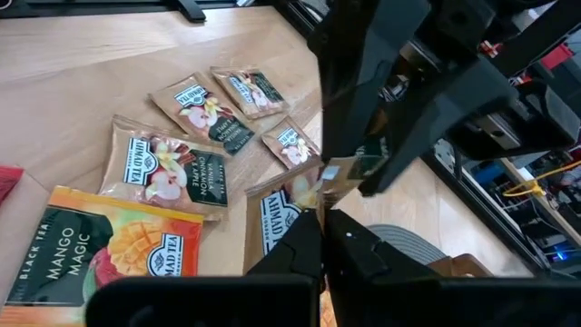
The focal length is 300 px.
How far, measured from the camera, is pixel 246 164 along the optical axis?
0.795ft

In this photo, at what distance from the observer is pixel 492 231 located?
560mm

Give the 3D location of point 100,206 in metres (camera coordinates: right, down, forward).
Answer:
(-0.098, 0.021, 0.150)

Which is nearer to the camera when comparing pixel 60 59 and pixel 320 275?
pixel 320 275

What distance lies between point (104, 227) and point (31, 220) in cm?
2.9

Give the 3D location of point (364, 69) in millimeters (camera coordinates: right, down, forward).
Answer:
(29, -38, 118)

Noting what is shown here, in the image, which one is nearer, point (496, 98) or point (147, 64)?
point (496, 98)

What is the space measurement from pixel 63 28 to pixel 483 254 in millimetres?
584

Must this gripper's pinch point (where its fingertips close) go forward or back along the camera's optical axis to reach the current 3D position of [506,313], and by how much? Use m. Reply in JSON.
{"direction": "back", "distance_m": 0.073}

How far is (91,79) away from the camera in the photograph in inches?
7.66

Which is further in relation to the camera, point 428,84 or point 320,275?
point 428,84

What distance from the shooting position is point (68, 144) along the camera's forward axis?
161 millimetres

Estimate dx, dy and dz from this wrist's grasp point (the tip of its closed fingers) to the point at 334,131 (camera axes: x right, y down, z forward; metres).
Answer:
(0.007, -0.033, 0.014)

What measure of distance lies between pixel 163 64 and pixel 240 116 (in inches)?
3.03

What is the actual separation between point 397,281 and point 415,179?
449 mm

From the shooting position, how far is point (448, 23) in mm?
133

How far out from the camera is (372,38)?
0.12 metres

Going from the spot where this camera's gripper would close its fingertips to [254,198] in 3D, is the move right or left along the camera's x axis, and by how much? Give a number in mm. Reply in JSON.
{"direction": "left", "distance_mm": 26}

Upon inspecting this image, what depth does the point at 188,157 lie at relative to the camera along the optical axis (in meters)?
0.20

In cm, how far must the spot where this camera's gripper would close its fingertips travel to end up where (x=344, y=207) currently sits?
19.4

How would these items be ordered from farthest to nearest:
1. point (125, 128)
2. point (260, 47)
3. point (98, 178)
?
point (260, 47) > point (125, 128) > point (98, 178)

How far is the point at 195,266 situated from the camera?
0.16 metres

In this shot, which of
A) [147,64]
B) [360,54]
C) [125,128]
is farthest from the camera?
[147,64]

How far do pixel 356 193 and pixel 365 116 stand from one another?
0.22 meters

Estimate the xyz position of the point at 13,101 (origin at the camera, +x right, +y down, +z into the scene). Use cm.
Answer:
(-15.0, -3.4, 15.6)

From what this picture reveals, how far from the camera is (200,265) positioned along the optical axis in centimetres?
17.0

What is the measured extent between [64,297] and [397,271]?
0.446 feet
